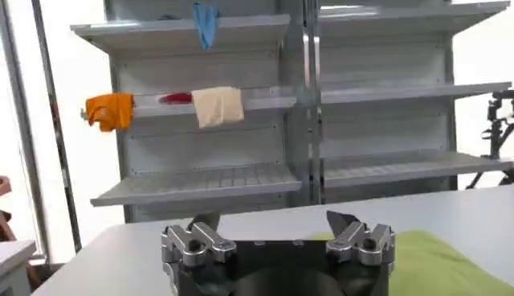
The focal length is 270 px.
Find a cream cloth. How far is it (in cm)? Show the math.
Pixel: (218, 106)
Edge pixels: (196, 109), (242, 102)
Apparent span = √((242 − 196)² + (109 − 102)²) = 47 px
Physical span ≈ 19.4 cm
Depth = focal length × physical span ÷ apparent span = 270 × 19.4 ÷ 47 = 111.4 cm
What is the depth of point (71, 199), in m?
0.997
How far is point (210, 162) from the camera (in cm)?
149.1
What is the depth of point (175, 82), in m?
1.451
